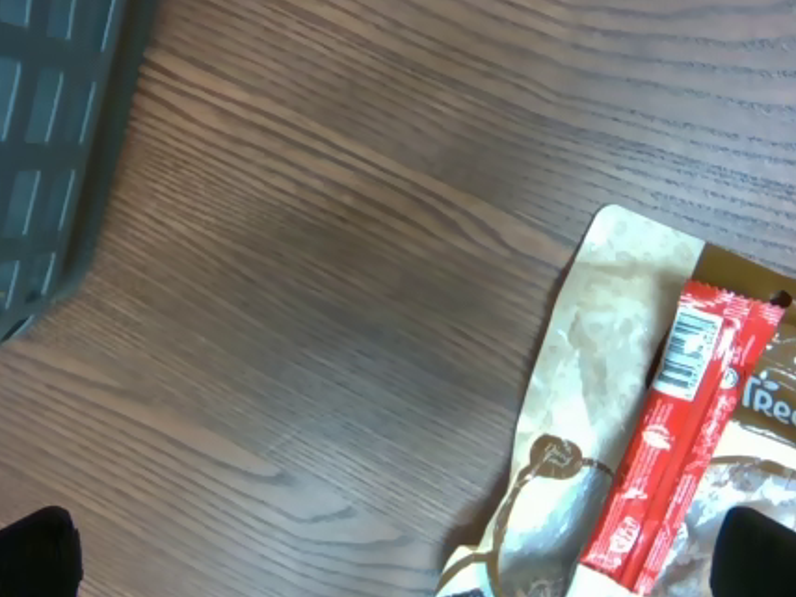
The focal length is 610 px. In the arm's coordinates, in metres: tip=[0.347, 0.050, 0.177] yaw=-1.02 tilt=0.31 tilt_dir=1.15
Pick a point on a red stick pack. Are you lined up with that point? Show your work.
Red stick pack: pixel (677, 458)
Going straight down, the gripper lands at: (457, 324)
Offset right in the image ≈ 0.087 m
Offset up in the image ≈ -0.042 m
Image right, in the arm's axes = (cos(yaw), sin(yaw)) = (cos(-1.02), sin(-1.02)) = (0.523, -0.852)
Image up, in the arm's axes = (-sin(yaw), cos(yaw)) = (0.852, 0.523)
Move = offset right × image right + offset up × image up = 0.087 × (0.523, -0.852) + (-0.042) × (0.852, 0.523) = (0.010, -0.096) m
Target = tip + move = (0.347, 0.050) + (0.010, -0.096) = (0.357, -0.046) m
Length of the move = √(0.010² + (-0.096)²) = 0.097 m
Lined up (within 0.02 m)? 0.097 ≥ 0.02, so no
